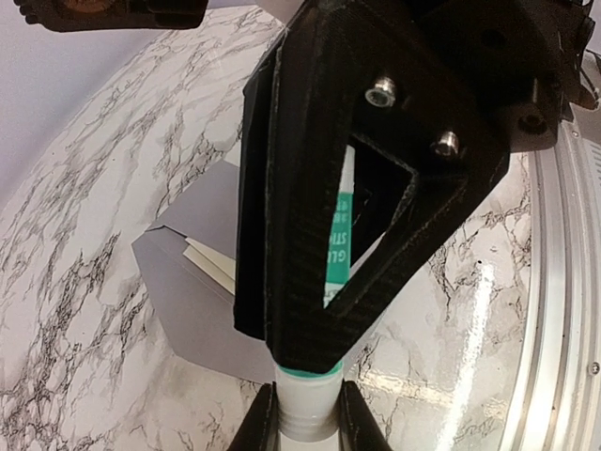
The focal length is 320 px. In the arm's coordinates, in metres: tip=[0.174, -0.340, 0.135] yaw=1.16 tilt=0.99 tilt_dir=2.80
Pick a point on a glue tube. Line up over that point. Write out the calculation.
Glue tube: pixel (307, 395)
Going straight down, the gripper lands at: (309, 397)
Error right in the image ≈ 0.001 m
Error up in the image ≈ -0.001 m
Image right, in the arm's axes = (cos(yaw), sin(yaw)) = (cos(1.16), sin(1.16)) = (0.399, 0.917)
Image up, in the arm's axes = (-sin(yaw), cos(yaw)) = (-0.917, 0.399)
Move = error right × image right + error up × image up = 0.001 × (0.399, 0.917) + (-0.001) × (-0.917, 0.399) = (0.001, 0.001) m
New position = tip + move = (0.174, -0.340) + (0.001, 0.001) = (0.175, -0.339) m
Distance to move = √(0.001² + 0.001²) = 0.001 m
Lined up before the move (within 0.02 m)? 0.001 < 0.02, so yes
